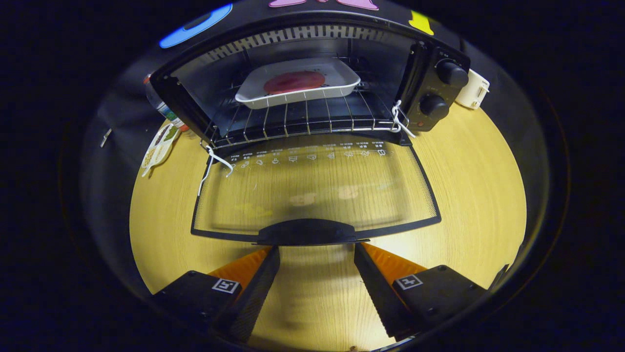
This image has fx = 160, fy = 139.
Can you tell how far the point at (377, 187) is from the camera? 170 mm
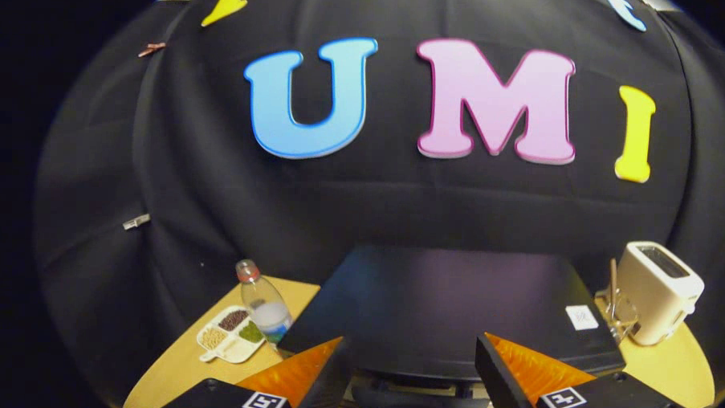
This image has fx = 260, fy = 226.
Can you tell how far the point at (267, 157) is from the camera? 575 mm
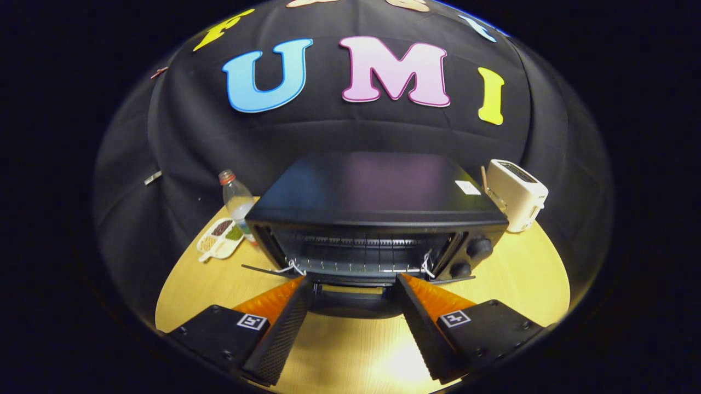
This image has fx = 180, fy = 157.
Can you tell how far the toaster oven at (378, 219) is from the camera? 168 mm
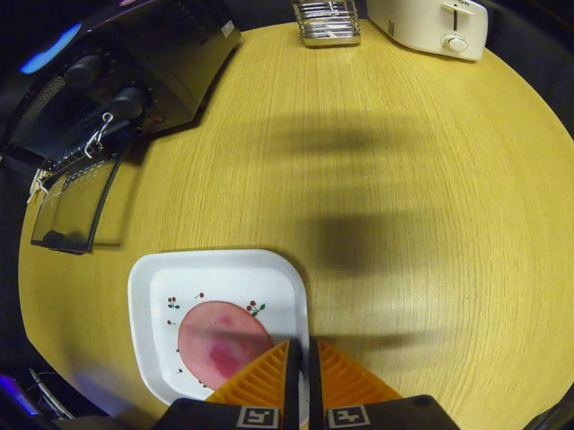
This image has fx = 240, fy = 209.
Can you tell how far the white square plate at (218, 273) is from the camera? 156 mm
